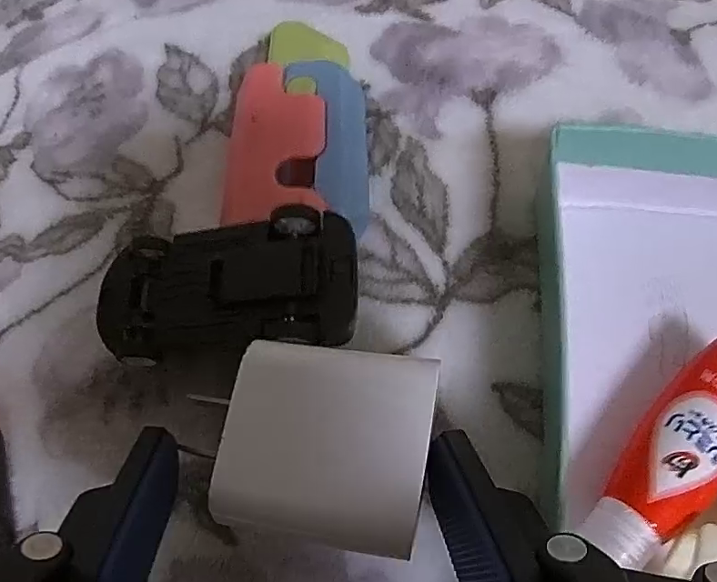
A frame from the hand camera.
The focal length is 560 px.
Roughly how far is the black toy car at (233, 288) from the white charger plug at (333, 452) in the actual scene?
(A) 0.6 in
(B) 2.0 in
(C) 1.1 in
B

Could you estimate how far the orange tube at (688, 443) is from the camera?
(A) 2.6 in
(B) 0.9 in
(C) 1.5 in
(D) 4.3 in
D

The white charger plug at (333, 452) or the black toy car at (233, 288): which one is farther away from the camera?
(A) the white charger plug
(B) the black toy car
B

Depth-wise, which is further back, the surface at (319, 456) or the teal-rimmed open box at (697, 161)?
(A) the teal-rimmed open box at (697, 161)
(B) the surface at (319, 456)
A

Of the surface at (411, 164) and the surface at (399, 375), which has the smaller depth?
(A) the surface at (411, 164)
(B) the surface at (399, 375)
B

